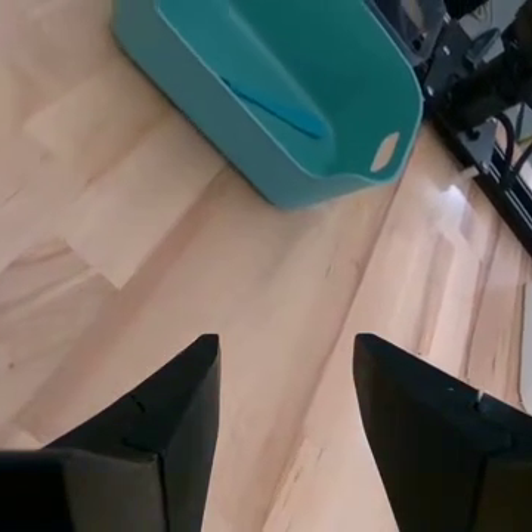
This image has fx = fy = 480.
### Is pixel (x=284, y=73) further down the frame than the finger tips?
No.

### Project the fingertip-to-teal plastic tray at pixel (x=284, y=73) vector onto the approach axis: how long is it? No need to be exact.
320 millimetres in the pointing direction.

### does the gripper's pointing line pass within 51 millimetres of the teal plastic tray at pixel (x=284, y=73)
No.

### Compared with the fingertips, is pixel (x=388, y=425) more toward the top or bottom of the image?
Pixel (x=388, y=425) is closer to the bottom edge than the fingertips.

